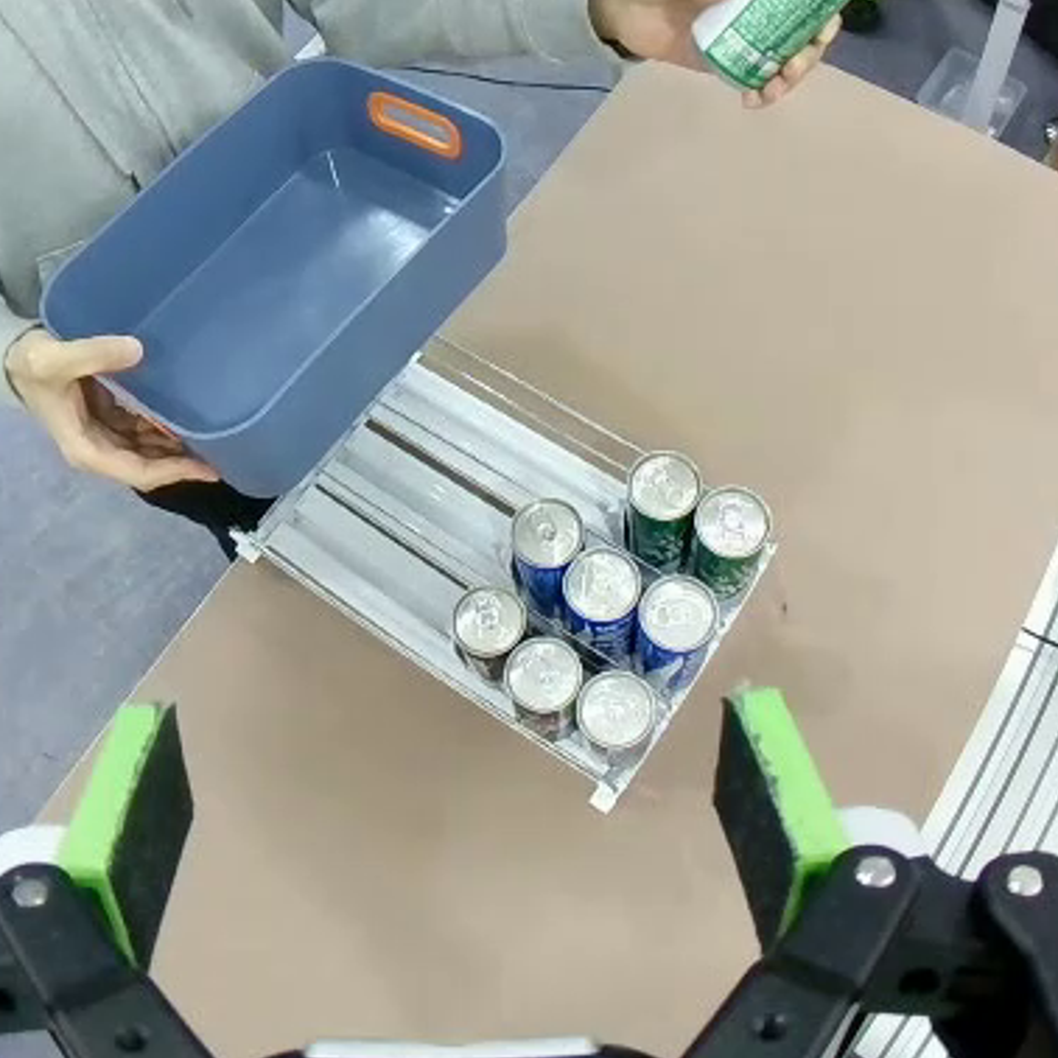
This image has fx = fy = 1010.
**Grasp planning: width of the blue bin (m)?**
That'd be about 0.289 metres.

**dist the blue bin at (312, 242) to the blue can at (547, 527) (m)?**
Roughly 0.268 metres in a straight line.

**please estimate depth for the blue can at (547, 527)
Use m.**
0.679 metres or so.

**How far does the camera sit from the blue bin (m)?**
Roughly 0.730 metres.

